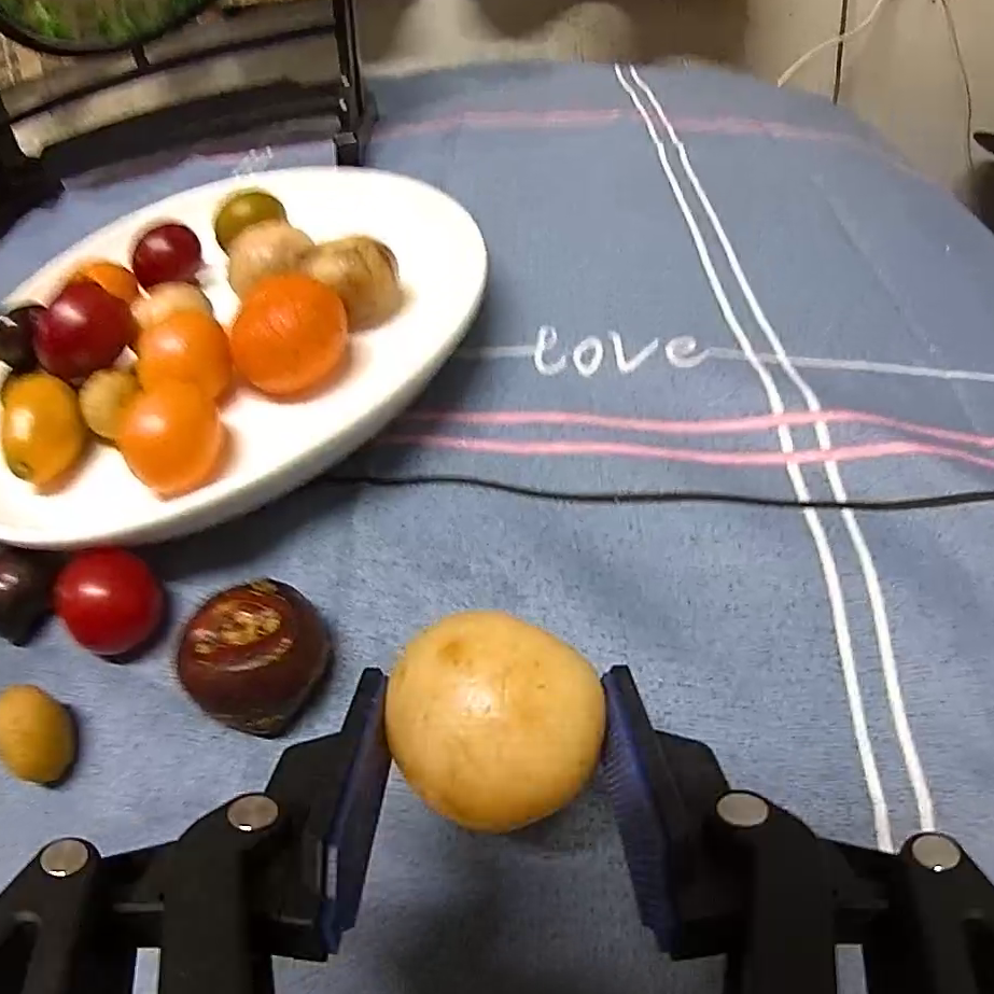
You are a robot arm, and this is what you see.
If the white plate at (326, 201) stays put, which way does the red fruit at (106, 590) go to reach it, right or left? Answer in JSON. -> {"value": "right"}
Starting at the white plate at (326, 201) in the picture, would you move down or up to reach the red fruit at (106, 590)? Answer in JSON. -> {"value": "down"}
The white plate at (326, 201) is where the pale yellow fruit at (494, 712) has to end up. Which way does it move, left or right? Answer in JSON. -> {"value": "left"}
